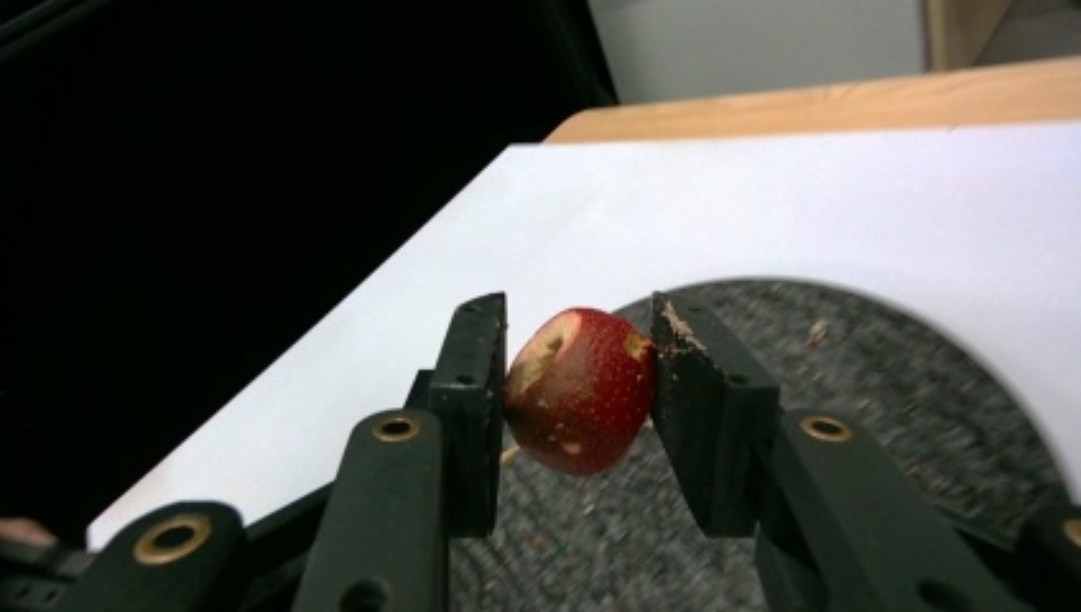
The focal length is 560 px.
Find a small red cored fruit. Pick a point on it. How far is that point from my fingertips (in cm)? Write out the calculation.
Where the fingertips would meet: pixel (583, 337), depth ≈ 11.2 cm
Small red cored fruit: pixel (580, 388), depth ≈ 8.7 cm
Ahead = object depth - fingertip depth = 8.7 - 11.2 = -2.5 cm
Right of the fingertips ≈ -0.2 cm
Down from the fingertips ≈ 0.7 cm
Total distance = sqrt(ahead^2 + right^2 + down^2) = sqrt((-2.5)^2 + (-0.2)^2 + 0.7^2) = 2.6 cm
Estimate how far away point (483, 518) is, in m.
0.073
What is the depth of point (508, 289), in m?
0.397
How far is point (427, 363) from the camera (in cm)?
38.0
